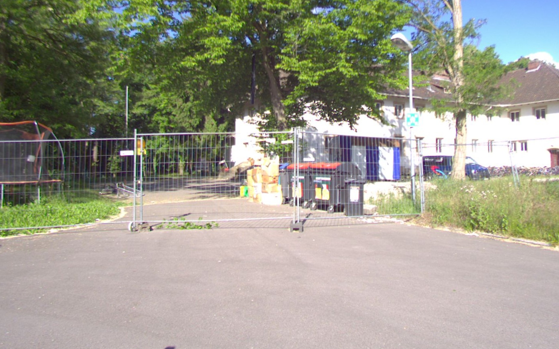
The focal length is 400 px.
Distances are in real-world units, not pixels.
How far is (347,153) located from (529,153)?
30.3m

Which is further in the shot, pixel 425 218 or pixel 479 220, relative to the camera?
pixel 425 218

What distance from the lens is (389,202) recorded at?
1175 centimetres

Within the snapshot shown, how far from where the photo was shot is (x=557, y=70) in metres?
44.2

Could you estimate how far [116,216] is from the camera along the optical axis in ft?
38.8

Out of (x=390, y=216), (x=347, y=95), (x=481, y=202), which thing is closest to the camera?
(x=481, y=202)

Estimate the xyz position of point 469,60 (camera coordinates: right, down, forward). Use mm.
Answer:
(10187, -5924, 20953)

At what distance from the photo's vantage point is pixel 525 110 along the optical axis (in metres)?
41.9

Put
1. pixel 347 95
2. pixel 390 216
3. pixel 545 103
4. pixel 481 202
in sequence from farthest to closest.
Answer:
1. pixel 545 103
2. pixel 347 95
3. pixel 390 216
4. pixel 481 202

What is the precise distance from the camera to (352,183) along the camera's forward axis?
10.8m

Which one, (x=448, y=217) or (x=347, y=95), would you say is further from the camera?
(x=347, y=95)

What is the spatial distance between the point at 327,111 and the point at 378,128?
19166mm

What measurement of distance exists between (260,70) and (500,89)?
1051 centimetres

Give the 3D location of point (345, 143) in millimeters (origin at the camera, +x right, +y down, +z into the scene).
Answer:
(3621, -1657, 21871)

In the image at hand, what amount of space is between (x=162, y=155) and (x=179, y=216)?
46.2m

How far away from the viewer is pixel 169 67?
16.0 meters

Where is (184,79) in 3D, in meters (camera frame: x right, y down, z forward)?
(-4.11, -4.03, 17.34)

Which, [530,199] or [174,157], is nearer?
[530,199]

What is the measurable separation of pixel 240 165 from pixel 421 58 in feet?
75.9

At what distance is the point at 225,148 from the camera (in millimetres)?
43937

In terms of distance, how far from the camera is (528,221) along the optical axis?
25.5 ft

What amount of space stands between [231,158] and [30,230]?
37.6m

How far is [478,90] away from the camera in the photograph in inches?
688
